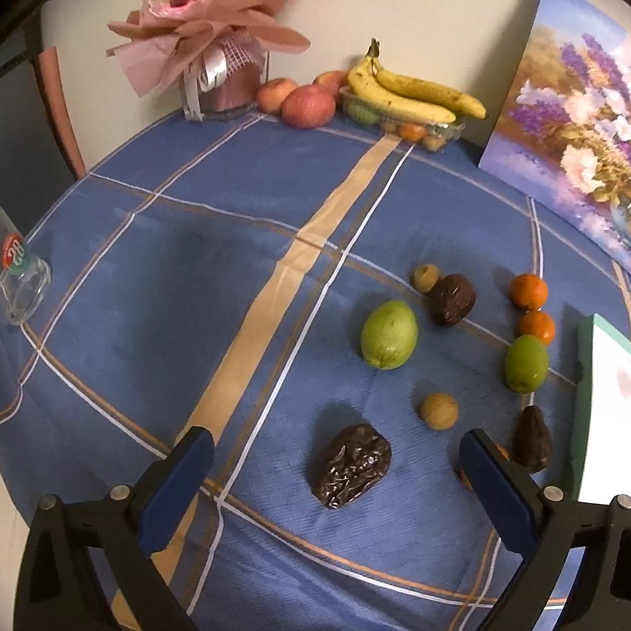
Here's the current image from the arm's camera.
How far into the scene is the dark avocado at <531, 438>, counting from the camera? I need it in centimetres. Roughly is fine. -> Around 18 cm.
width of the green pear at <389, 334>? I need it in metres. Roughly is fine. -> Around 0.04 m.
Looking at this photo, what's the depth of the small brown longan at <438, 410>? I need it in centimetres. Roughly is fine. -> Around 18 cm.
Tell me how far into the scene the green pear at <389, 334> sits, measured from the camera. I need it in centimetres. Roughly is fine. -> Around 19 cm.
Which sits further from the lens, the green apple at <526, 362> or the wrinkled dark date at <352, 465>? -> The green apple.
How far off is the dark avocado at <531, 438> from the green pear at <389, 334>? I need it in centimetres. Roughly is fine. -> Around 13 cm.
